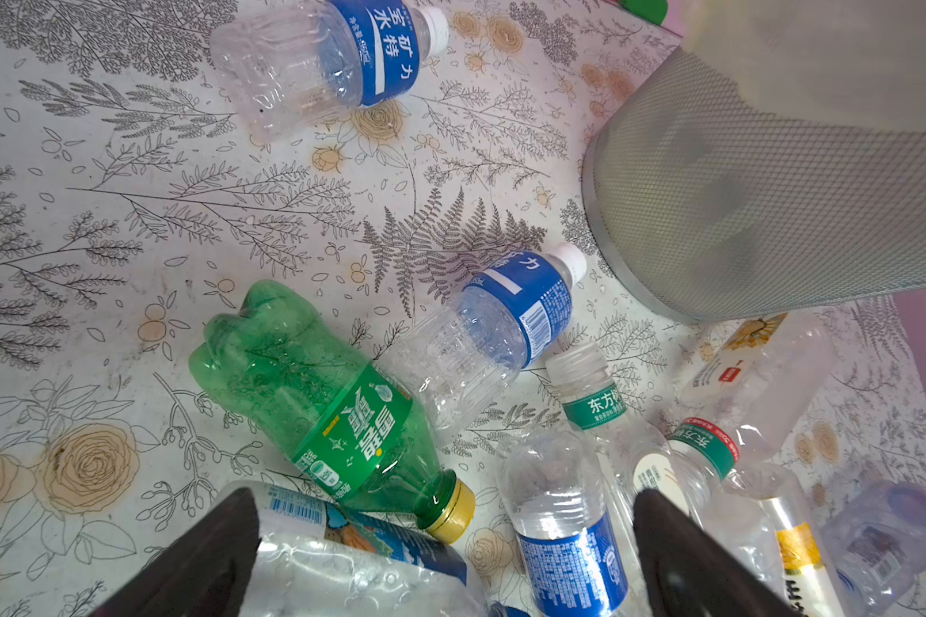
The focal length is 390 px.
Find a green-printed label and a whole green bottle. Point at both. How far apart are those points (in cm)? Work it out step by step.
Green-printed label: at (339, 452), depth ~ 18.0 cm
Whole green bottle: at (274, 368), depth ~ 18.2 cm
Offset across the image ~ 4.8 cm
Depth offset = 18.2 - 18.0 = 0.2 cm
Distance = sqrt(offset across the image**2 + depth offset**2) = sqrt(4.8**2 + 0.2**2) = 4.8 cm
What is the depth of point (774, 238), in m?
0.250
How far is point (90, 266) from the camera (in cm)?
21.1
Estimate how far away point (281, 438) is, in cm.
18.5
